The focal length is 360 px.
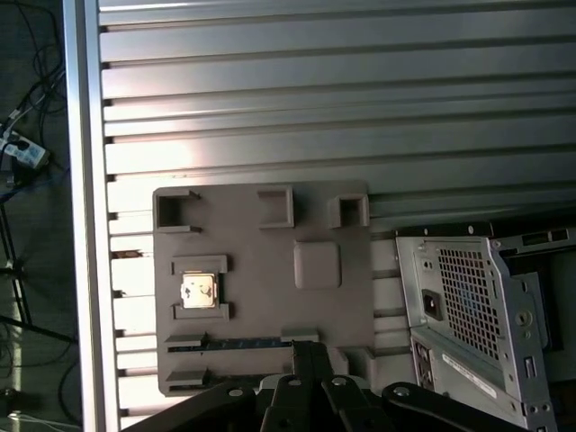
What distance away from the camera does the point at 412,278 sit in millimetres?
356

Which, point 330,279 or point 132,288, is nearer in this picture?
point 330,279

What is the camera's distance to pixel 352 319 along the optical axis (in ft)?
1.178

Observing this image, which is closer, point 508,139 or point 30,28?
point 508,139

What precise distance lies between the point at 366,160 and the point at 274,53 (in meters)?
0.150

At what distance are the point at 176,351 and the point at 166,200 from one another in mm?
143

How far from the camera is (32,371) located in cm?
116.4

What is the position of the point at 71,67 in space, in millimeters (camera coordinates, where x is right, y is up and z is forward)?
(-227, 162, 369)

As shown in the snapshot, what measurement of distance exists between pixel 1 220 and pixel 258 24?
118.8 centimetres

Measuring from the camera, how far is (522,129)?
0.376m

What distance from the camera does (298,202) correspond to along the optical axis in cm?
36.2

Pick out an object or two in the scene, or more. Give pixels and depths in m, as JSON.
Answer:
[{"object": "small nest", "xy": [199, 263], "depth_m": 0.348}, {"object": "cpu", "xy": [199, 291], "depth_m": 0.343}, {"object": "sticks", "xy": [244, 341], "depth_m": 0.347}]

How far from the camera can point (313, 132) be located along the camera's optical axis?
1.218 feet

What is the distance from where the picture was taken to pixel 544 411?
0.630 ft

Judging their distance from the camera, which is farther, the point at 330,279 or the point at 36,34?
the point at 36,34

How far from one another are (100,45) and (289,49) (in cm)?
20.1

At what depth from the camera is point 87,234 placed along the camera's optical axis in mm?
363

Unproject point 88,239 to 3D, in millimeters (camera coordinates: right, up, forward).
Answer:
(-205, -19, 363)
